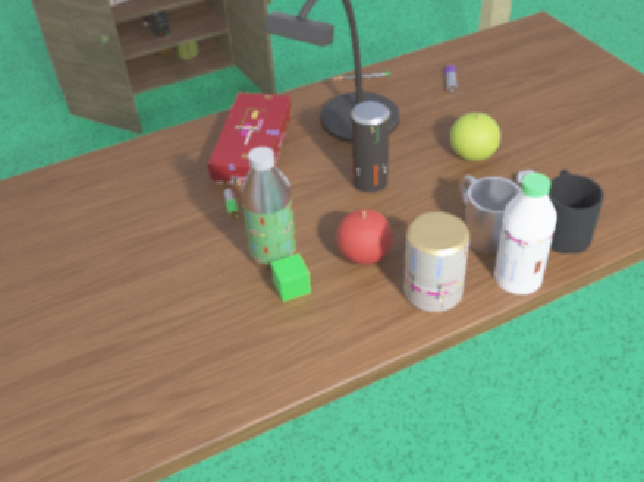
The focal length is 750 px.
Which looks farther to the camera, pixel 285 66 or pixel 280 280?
pixel 285 66

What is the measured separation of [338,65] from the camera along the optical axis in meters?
2.875

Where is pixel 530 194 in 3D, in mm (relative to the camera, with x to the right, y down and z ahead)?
(241, -55, 865)

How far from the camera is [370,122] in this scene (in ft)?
3.337

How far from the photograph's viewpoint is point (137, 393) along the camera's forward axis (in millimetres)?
881

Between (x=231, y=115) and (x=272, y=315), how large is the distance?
15.85 inches

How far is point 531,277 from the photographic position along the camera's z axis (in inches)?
37.06

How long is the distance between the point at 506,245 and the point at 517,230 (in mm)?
34

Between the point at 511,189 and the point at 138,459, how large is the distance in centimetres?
57.8

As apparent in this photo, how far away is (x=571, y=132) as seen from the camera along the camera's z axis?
1195mm

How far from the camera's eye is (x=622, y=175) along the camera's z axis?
1116 millimetres

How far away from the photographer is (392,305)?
95.8 cm

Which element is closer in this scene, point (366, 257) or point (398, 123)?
point (366, 257)

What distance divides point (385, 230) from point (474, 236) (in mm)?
128

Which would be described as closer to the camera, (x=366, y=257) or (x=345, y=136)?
(x=366, y=257)

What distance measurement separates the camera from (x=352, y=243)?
0.967 meters

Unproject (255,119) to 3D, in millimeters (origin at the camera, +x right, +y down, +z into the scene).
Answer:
(-106, -196, 1197)
